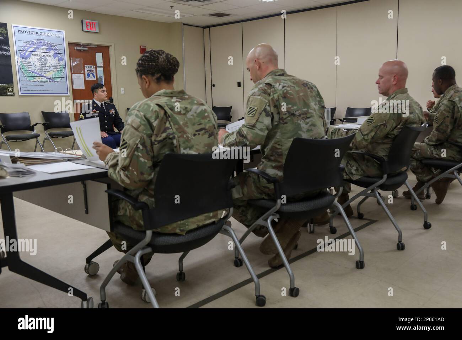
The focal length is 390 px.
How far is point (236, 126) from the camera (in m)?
2.52
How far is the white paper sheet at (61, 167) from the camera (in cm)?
180.0
